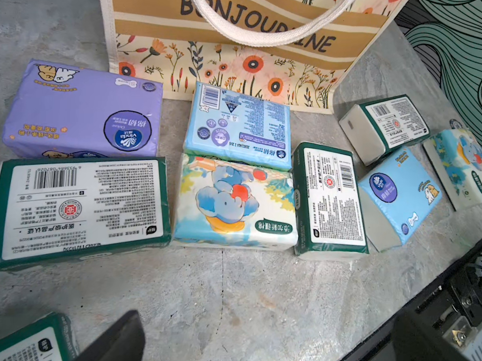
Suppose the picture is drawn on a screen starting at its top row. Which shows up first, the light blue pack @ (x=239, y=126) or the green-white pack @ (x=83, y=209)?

the light blue pack

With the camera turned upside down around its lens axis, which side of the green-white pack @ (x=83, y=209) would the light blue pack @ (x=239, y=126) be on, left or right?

left

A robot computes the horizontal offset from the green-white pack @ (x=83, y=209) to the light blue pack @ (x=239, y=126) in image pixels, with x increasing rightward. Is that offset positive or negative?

positive

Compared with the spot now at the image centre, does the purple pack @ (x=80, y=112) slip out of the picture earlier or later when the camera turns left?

later

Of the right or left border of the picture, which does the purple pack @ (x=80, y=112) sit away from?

right

